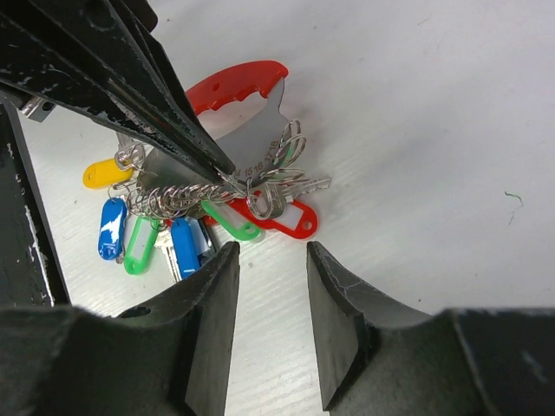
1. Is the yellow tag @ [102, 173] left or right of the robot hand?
I'm going with left.
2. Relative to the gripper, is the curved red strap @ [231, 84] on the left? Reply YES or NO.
YES
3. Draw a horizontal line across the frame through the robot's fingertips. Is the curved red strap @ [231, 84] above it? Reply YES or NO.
YES.
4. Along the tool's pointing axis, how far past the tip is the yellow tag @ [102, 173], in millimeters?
112 millimeters or so.
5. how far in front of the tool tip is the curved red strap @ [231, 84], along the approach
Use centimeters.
It's 10.7 centimeters.
